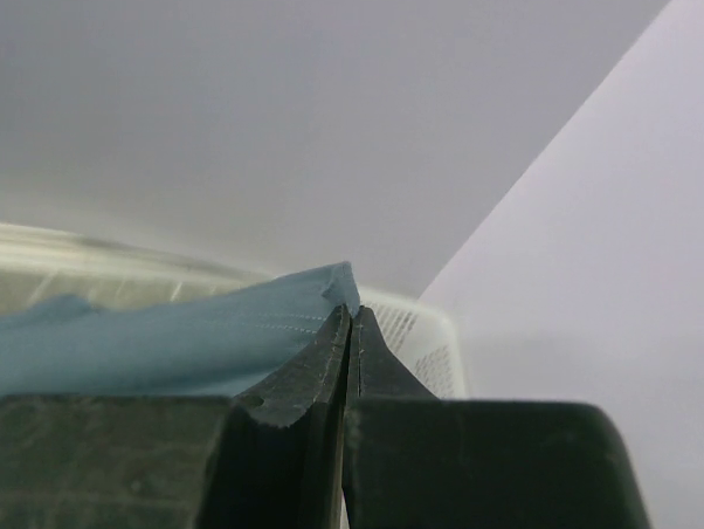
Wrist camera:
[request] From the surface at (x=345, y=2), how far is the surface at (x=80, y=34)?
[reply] approx 227 mm
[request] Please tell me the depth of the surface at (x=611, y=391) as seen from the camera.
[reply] The camera is 396 mm from the surface at (x=611, y=391).
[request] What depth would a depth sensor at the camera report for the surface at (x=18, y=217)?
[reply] About 591 mm from the camera.
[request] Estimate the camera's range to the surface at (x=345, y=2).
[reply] The surface at (x=345, y=2) sits about 375 mm away.
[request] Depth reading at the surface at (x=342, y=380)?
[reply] 91 mm, roughly.
